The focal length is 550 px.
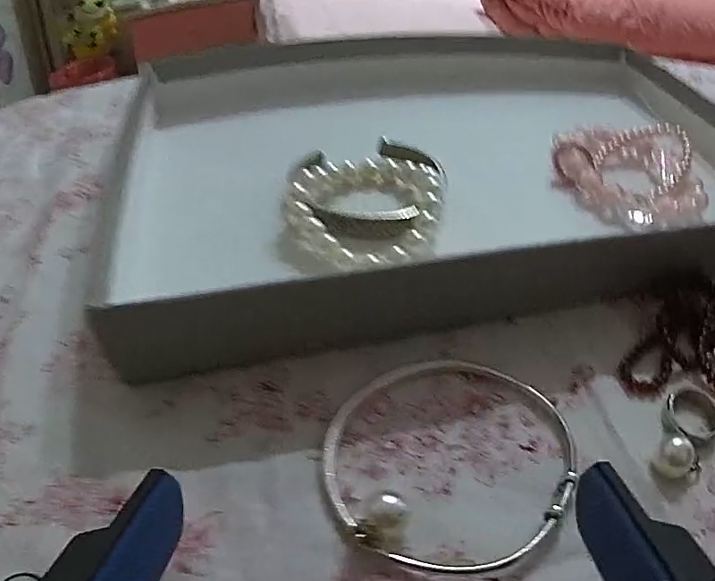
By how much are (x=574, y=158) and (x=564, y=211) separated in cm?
3.3

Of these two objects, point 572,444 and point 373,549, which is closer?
point 373,549

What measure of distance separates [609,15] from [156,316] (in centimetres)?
125.9

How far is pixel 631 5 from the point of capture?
3.441 ft

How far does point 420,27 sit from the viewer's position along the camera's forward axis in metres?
1.34

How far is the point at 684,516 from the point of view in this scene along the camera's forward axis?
13.1 cm

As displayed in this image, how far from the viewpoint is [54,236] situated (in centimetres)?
22.5

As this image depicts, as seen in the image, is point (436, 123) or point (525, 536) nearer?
point (525, 536)

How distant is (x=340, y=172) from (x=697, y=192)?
0.17m

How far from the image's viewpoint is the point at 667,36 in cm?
106.3

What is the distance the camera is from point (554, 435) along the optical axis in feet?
0.51

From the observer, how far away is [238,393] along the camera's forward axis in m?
0.17

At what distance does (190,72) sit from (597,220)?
23.6 centimetres

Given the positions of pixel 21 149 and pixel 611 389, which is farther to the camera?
pixel 21 149

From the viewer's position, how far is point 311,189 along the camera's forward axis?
0.22 metres

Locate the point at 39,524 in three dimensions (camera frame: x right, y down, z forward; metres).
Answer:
(-0.093, 0.065, 0.129)

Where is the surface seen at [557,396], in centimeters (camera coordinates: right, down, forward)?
(6.3, 3.3, 16.4)
